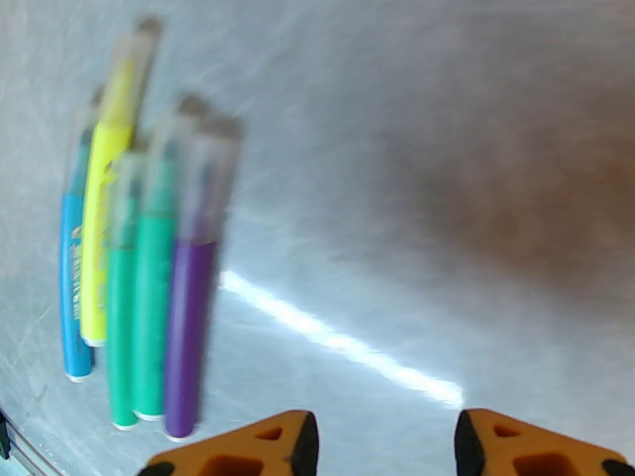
Operator: After the frosted cap near x=210, y=157 and the blue pen near x=75, y=350 trade places, the frosted cap near x=210, y=157 ends up on which side of where it started in the image, left or right?
Robot: Left
Operator: To approach the frosted cap near x=210, y=157 from its side facing toward the gripper, should you come in from the right or left, in the camera's view?
Robot: Right
Operator: Moving your eyes upward from the bottom of the picture, which do you hit first: the frosted cap near x=210, y=157 or the blue pen near x=75, y=350?
Robot: The blue pen
Operator: Where should a robot be, right or left of the blue pen near x=75, y=350, to pull it away from the side edge of the picture it's nearest?
Robot: Right
Operator: Reading the photo row by row from the top, which of the frosted cap near x=210, y=157 or the blue pen near x=75, y=350 would you reach first?
Robot: The frosted cap
